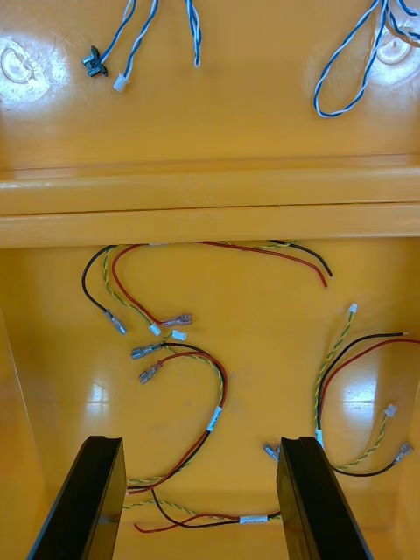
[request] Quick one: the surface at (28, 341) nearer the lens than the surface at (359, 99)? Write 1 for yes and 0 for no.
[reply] 0
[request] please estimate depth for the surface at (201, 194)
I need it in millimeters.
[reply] 150 millimetres
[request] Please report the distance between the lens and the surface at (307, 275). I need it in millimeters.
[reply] 226 millimetres
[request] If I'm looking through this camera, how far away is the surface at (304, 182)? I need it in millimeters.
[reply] 146 millimetres
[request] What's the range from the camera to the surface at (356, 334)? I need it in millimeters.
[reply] 238 millimetres
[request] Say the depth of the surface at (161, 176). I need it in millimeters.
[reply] 150 millimetres
